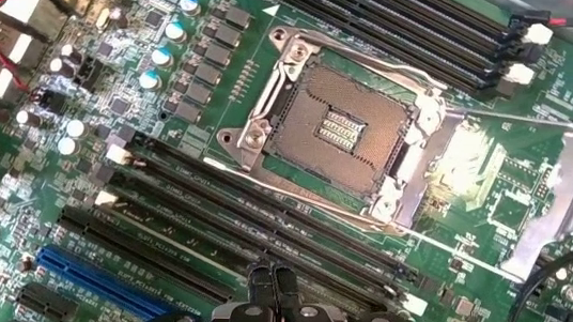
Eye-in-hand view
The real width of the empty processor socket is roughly 5.9 centimetres.
